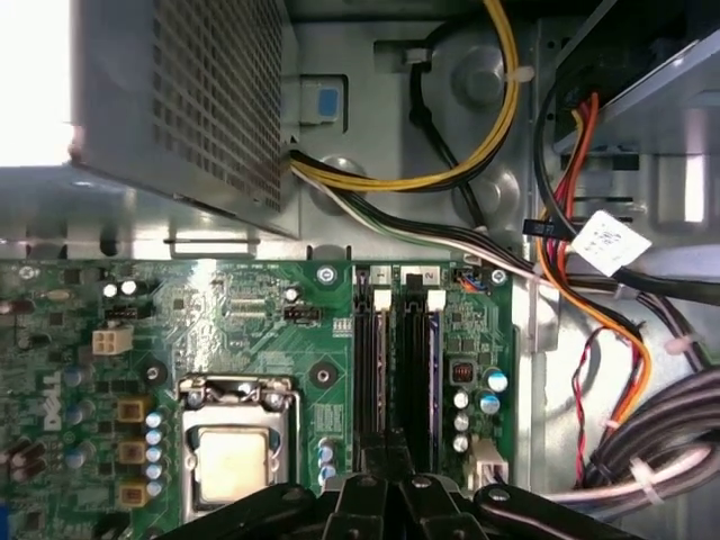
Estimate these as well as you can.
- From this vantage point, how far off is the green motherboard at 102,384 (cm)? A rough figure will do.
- 19 cm
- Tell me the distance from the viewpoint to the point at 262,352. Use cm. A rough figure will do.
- 19 cm
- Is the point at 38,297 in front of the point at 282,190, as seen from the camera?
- No
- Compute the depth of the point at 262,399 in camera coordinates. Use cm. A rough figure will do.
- 19 cm
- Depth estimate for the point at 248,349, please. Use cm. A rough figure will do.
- 19 cm
